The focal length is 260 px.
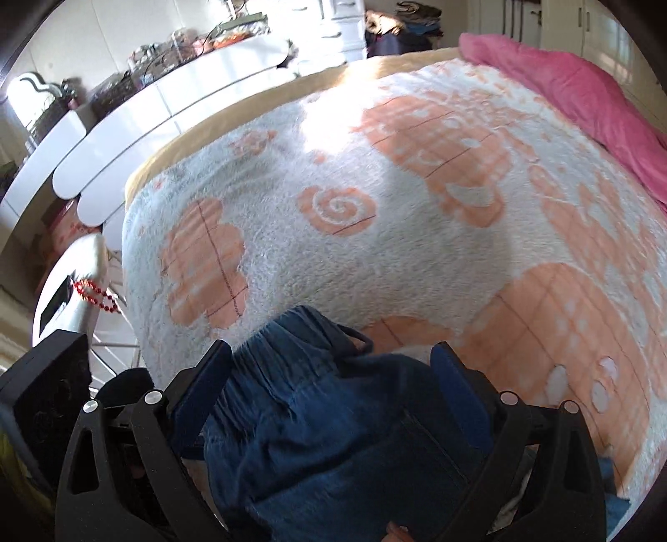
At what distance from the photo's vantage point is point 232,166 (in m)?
0.267

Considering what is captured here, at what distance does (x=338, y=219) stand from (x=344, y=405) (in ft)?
0.498

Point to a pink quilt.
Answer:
[584, 96]

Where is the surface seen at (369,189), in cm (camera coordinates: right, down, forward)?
(3.4, -7.9, 22.4)

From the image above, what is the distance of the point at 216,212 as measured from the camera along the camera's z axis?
23.0 cm

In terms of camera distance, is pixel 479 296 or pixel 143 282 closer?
pixel 479 296

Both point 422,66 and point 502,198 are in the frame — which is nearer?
point 502,198

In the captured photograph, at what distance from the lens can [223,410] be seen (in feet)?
0.372

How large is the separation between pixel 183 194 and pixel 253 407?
25.5cm

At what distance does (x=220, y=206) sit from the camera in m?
0.234

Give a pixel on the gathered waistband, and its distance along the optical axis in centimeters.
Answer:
[283, 346], 11.2 centimeters

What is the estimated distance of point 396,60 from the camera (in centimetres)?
46.3

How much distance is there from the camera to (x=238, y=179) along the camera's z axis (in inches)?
9.99

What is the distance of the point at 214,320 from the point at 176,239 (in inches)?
4.13

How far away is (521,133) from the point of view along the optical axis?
26.1 centimetres

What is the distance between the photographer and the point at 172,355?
17.0 cm

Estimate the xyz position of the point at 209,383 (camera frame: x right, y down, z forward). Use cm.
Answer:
(-4.9, 4.3, 8.6)

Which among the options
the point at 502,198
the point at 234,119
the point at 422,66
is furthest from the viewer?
the point at 422,66

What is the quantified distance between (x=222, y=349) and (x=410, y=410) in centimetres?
8.9
